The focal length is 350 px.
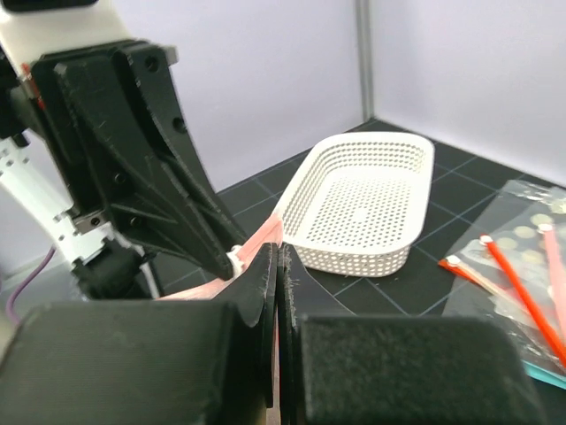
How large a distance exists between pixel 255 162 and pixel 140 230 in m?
0.729

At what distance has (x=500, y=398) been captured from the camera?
0.029 metres

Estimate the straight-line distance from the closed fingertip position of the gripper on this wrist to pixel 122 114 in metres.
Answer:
0.101

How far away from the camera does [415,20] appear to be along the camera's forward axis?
762 millimetres

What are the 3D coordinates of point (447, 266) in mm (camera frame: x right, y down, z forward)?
(251, 83, 530)

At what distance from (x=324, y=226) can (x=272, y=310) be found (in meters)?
0.582

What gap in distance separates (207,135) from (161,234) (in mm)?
663

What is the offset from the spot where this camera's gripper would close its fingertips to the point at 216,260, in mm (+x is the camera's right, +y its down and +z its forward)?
(-32, 7, 27)

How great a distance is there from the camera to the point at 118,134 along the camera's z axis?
0.164m

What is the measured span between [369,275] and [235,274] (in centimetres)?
39.5

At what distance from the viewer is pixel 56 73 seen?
0.502ft

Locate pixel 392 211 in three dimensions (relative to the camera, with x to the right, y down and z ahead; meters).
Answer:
(0.204, -0.002, 0.653)

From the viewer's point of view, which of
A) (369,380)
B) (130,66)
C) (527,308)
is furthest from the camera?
(527,308)

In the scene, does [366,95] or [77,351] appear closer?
[77,351]

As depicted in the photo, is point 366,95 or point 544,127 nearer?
point 544,127

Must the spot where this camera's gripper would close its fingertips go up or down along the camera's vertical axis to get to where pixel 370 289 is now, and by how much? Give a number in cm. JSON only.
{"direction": "down", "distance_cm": 10.1}

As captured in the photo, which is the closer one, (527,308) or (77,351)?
(77,351)

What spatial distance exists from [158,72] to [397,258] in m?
0.426

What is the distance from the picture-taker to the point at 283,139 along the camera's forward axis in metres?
0.933

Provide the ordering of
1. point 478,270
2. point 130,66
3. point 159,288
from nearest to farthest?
point 130,66, point 478,270, point 159,288

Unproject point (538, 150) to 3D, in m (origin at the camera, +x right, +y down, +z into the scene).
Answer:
(0.483, -0.118, 0.651)

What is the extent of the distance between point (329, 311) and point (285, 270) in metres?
0.034

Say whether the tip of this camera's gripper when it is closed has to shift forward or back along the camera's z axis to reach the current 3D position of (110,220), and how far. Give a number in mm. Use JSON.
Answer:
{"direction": "forward", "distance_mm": 55}

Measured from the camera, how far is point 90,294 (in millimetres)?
480

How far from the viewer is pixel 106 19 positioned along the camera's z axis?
6.99 inches

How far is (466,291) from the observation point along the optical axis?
49.1cm

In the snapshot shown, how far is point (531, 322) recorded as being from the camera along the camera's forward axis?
0.432 m
